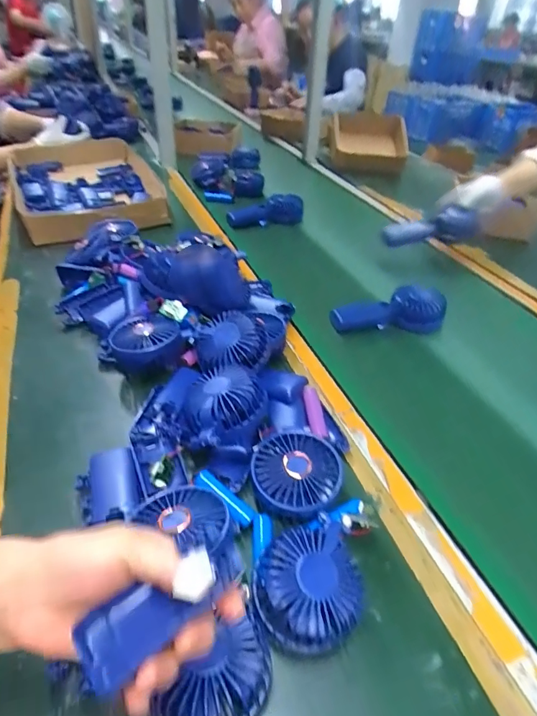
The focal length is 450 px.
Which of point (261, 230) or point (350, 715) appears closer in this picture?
point (350, 715)

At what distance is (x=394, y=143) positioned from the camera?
4.919 feet

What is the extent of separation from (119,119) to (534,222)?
1.583 metres

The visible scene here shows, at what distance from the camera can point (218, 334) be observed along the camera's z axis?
0.558 metres

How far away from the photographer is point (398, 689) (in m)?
0.331

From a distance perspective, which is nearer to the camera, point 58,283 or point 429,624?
point 429,624

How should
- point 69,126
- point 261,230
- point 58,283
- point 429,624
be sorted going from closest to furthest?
point 429,624
point 58,283
point 261,230
point 69,126

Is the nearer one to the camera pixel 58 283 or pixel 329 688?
pixel 329 688

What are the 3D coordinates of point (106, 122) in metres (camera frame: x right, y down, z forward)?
(-0.652, -0.950, 1.823)

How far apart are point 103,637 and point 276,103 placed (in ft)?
8.570

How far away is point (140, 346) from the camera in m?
0.565

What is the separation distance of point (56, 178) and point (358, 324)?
3.654 feet

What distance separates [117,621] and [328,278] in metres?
0.841

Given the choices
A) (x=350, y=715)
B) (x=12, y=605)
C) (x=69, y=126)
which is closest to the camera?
(x=12, y=605)

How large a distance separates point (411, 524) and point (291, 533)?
0.133 m

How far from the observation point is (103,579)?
25.0cm

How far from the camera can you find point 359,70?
2.178m

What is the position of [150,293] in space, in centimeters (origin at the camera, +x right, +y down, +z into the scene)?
(-16.8, -9.1, 64.3)

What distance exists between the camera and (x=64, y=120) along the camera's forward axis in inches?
60.08

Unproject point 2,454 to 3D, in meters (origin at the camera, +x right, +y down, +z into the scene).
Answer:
(-0.310, 0.112, 0.529)

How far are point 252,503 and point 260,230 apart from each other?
0.715m

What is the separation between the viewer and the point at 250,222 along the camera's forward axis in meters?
1.051

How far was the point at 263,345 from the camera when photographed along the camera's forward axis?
55.5 centimetres
